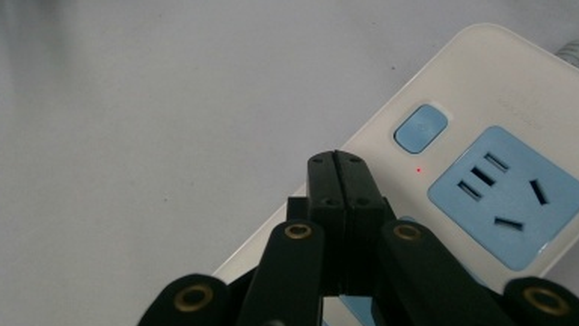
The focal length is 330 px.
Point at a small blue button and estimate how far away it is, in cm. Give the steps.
Pixel: (422, 127)
Opposite edges: (403, 146), (438, 111)
Apparent size = √((438 − 403)² + (146 − 111)²) = 49 px
Physical size ≈ 1.8 cm
Distance = focal length × physical size / apparent size = 330 × 1.8 / 49 = 12.1 cm
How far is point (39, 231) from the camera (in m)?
0.169
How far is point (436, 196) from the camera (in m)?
0.104
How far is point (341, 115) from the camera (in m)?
0.151
